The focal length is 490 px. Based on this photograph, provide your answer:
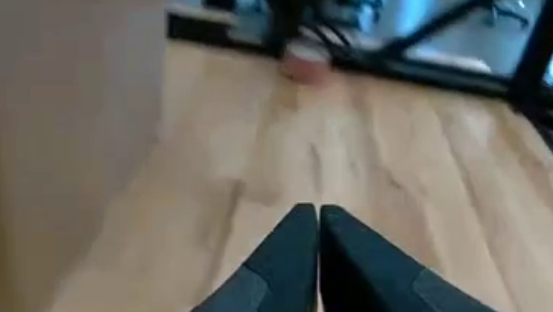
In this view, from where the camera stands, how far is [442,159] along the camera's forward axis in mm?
495

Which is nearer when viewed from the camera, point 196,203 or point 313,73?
point 196,203

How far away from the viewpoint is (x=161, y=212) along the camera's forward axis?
0.359 m

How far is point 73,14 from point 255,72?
365 mm

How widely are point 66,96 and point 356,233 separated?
0.213 meters

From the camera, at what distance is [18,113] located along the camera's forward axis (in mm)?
216

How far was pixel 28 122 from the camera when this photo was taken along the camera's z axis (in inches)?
8.82

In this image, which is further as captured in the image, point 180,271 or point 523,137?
point 523,137

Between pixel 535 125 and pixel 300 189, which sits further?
pixel 535 125

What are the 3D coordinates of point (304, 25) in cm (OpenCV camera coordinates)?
(3.7, -17.2, 64.3)

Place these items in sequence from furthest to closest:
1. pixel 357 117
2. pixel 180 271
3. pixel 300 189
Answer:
pixel 357 117
pixel 300 189
pixel 180 271

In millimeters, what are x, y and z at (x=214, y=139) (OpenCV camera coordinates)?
(-57, -16, 457)

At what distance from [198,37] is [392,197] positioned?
0.382 metres

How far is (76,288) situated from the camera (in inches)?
11.47

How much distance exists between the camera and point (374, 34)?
71.3cm

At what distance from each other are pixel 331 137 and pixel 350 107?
80 millimetres

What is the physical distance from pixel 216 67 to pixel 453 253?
1.169 feet

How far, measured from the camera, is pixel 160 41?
41.4 cm

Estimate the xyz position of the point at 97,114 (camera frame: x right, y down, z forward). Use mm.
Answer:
(-110, -25, 303)

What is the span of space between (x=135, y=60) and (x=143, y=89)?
0.108ft

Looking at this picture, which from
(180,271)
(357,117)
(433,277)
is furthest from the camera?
(357,117)

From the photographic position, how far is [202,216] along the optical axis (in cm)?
36.0

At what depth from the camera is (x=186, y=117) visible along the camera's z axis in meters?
0.483
